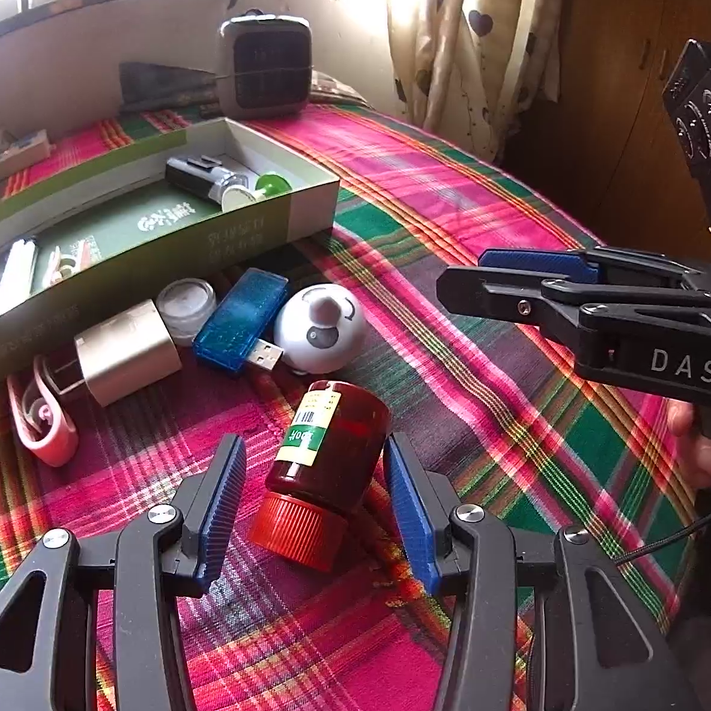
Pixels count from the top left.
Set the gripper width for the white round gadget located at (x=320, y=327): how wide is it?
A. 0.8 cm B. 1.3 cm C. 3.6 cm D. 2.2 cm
C
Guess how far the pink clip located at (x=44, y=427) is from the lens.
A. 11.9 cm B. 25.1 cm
A
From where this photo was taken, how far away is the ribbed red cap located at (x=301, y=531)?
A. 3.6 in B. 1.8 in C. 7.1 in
A
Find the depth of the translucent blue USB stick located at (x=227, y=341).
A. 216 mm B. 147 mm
B
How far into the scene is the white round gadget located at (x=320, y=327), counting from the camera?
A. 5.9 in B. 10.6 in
A
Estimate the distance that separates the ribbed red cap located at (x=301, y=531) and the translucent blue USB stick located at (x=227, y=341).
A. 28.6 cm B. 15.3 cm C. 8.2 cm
C
